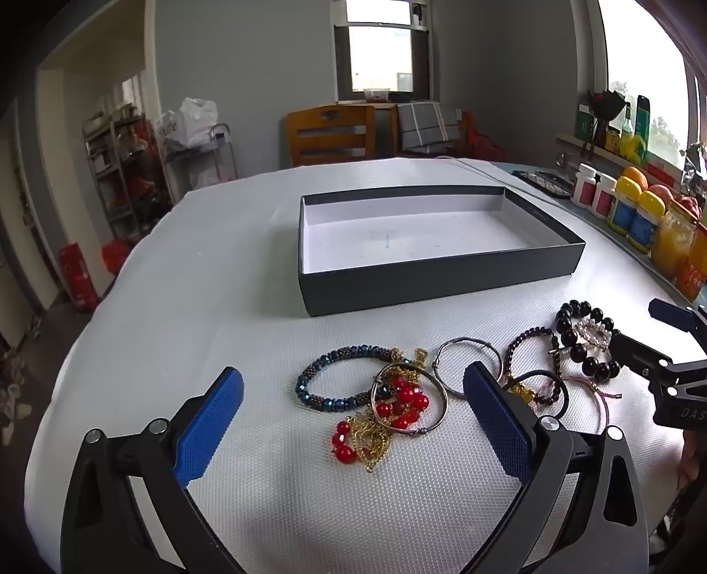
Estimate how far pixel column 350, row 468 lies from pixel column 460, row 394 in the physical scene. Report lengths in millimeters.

roughly 79 millimeters

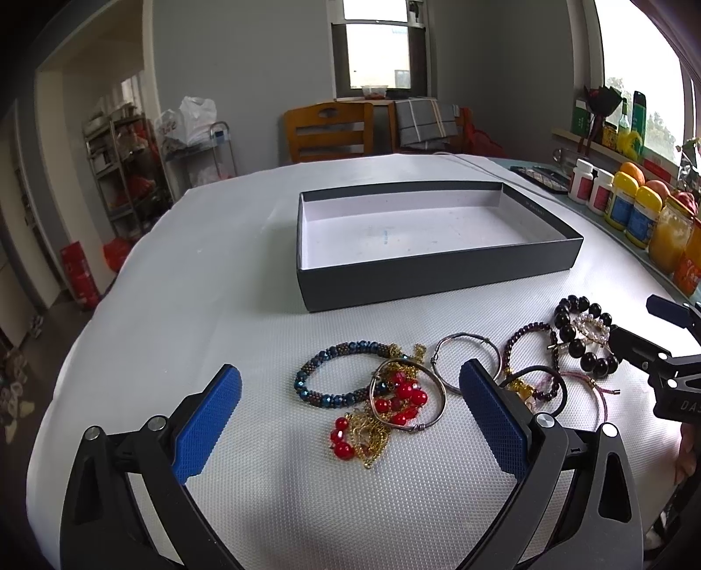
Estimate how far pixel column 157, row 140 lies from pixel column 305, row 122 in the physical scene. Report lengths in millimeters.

roughly 790 millimeters

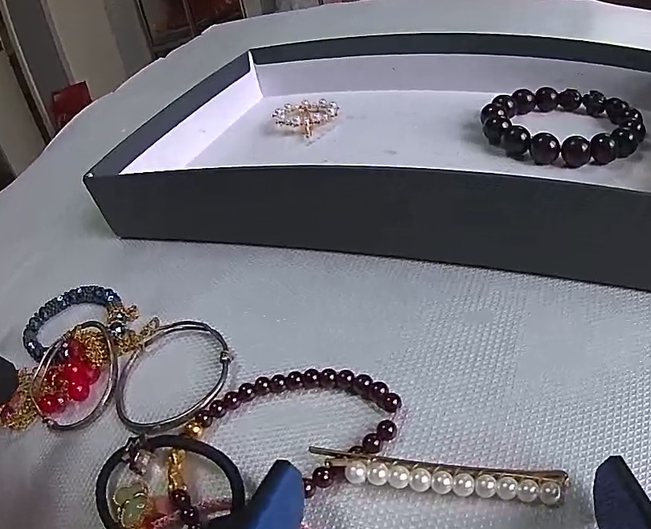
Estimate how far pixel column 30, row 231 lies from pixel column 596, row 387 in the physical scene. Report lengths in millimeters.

roughly 368 millimeters

